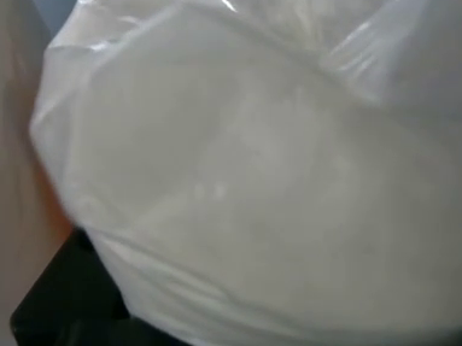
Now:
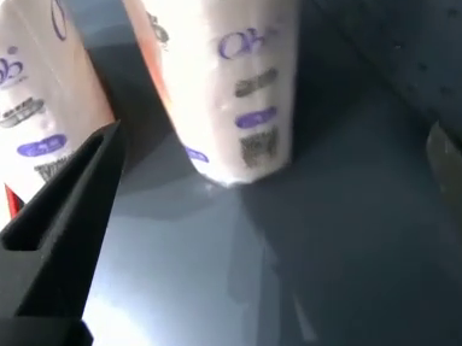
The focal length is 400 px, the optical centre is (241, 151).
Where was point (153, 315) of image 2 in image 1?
out of view
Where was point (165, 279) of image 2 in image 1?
out of view
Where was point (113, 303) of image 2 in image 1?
out of view
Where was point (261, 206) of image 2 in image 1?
out of view
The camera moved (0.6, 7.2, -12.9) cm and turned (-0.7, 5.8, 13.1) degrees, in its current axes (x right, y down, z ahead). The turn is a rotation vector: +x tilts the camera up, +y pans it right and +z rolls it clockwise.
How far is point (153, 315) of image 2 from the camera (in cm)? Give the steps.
In image 1: out of view, so can't triangulate
Depth by eye ≈ 23.3 cm
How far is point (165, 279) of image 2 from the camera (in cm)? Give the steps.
In image 1: out of view, so can't triangulate
Depth by eye ≈ 24.3 cm
